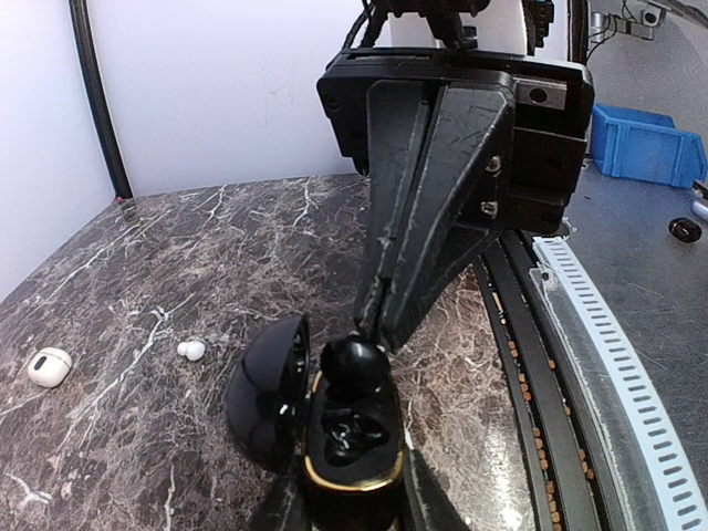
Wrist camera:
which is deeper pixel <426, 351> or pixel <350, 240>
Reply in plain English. Pixel <350, 240> sits farther back.
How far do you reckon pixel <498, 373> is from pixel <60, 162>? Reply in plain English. Around 838 millimeters, point to point.
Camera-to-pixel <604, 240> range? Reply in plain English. Depth: 405 millimeters.
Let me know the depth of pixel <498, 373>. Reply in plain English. Estimated at 273 millimeters.
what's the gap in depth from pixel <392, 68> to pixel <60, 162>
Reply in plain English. I'd say 492 millimeters.
